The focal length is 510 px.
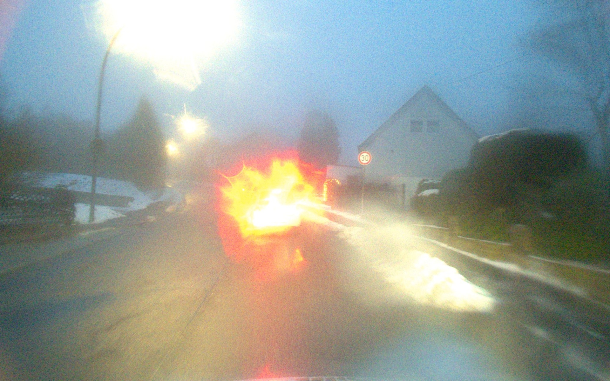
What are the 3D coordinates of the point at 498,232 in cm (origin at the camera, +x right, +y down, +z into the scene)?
(380, 87, 1032)

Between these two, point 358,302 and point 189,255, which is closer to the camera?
point 358,302

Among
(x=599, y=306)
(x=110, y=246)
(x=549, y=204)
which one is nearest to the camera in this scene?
(x=599, y=306)

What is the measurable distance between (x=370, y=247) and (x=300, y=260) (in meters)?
2.45

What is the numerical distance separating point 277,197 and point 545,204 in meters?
8.93

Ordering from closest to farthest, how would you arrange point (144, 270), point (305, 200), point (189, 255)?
1. point (144, 270)
2. point (189, 255)
3. point (305, 200)

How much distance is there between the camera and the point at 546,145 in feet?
31.3

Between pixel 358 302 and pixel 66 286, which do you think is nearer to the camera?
pixel 358 302

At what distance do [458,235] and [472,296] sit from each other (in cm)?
601

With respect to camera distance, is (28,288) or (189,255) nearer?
(28,288)

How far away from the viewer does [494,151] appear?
34.7 ft

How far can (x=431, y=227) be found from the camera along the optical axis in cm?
1429

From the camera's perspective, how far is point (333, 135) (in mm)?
22903

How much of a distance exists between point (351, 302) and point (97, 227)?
11.6 metres

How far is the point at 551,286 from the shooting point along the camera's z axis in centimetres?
788

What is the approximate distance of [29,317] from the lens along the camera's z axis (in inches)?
237

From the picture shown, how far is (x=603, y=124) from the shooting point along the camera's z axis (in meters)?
30.0

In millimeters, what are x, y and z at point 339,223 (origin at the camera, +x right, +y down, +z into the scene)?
(1093, 1271, 19018)

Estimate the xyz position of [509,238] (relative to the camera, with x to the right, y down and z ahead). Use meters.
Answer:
(3.83, 0.93, 9.84)

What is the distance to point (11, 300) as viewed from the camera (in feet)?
22.9

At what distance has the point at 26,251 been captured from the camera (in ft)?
37.6

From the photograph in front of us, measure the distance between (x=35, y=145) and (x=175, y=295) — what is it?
1135cm

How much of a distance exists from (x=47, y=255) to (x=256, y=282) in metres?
5.54
